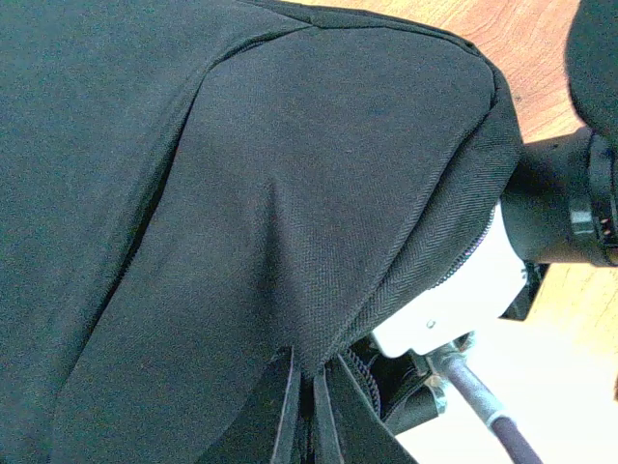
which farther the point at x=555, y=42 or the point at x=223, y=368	point at x=555, y=42
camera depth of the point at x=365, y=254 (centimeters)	9.6
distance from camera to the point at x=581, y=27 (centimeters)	8.9
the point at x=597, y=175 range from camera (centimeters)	13.3
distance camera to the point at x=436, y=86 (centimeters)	12.3
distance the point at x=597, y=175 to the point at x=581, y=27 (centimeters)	6.5
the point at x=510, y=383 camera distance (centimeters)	26.9
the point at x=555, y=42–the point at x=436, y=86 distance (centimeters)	32.8
